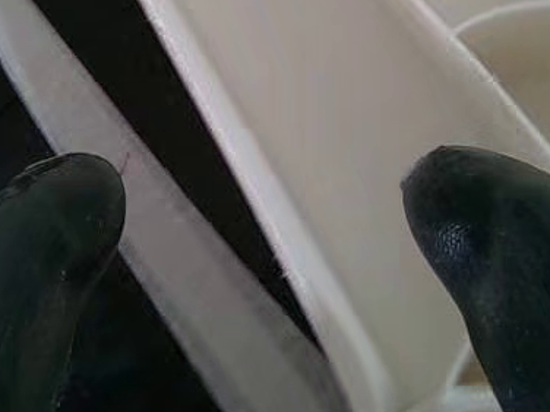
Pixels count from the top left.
> In terms of distance to the camera, which is greater: the point at (414, 233) or the point at (549, 263)?
The point at (414, 233).
> What's the distance to the point at (3, 265) from the camera position? No need to be exact.
6 centimeters.
> The point at (72, 215) to the point at (414, 233), how far? No need to be exact.
6 centimeters.
> How far away from the viewer does the point at (541, 355) sit? No need to be exact.
7 centimeters.
> What distance is the point at (72, 215) from the camera at? No need to be exact.
8 centimeters.
> Tell me how far into the scene the point at (0, 222) sits, measured from the camera. No need to be exact.
7 centimeters.
> Work out how far the point at (53, 249) is from the camera's viewpoint. No need to be exact.
7 centimeters.
